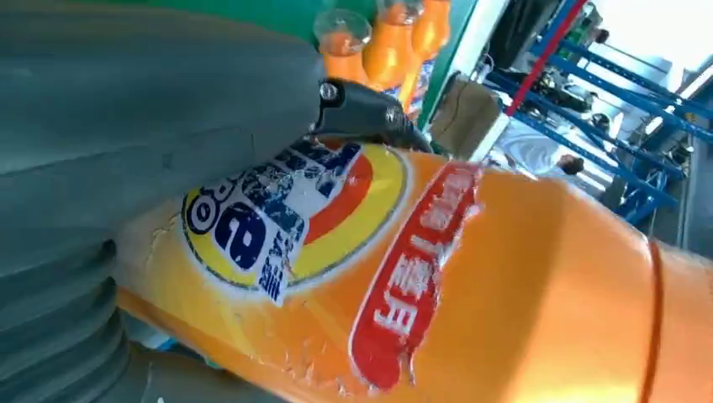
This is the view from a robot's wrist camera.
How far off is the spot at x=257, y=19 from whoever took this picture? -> 32.3 cm
